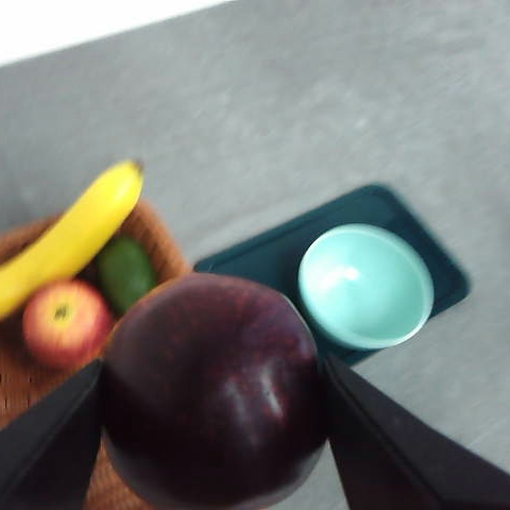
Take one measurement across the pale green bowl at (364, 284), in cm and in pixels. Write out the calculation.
True size: about 12.3 cm
Opposite edges: (366, 224), (366, 349)
Apparent size = 349 - 224 = 125 px
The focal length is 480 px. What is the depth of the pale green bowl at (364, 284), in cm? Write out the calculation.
Distance = focal length * true size / apparent size = 480 * 12.3 / 125 = 47.2 cm
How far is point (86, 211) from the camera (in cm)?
39.6
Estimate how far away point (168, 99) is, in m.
0.601
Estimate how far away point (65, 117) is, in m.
0.571
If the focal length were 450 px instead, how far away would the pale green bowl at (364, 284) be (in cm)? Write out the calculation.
Distance = focal length * true size / apparent size = 450 * 12.3 / 125 = 44.3 cm
